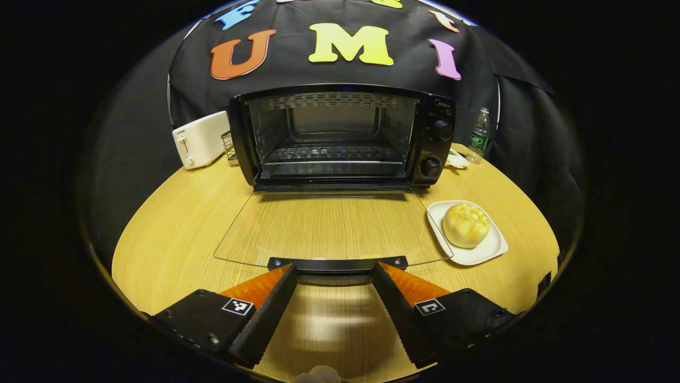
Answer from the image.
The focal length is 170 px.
Find a black boxy oven. Give the pixel, then the depth in mm.
Answer:
(x=340, y=138), 399 mm
Find the domed golden bun and give the pixel.
Answer:
(x=465, y=226)
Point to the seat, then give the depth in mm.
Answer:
I can't spot any seat.
Give a pixel on a white toaster, and its distance along the optical axis in mm.
Answer:
(x=201, y=139), 328 mm
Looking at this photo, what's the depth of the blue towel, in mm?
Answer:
No blue towel in view, so I can't say.
